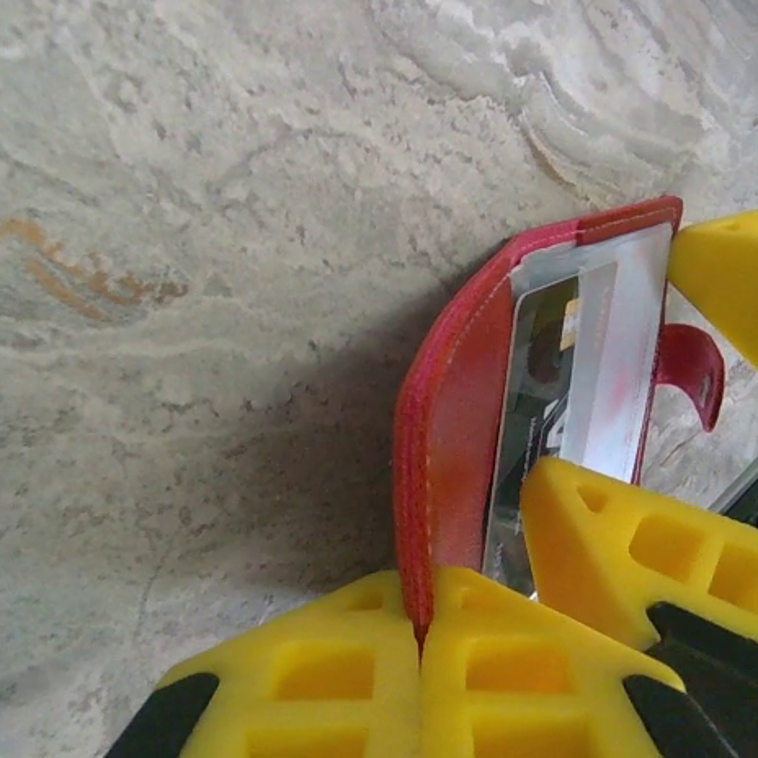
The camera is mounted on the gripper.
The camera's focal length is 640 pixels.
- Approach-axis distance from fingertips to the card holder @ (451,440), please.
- 0.9 inches from the fingertips.
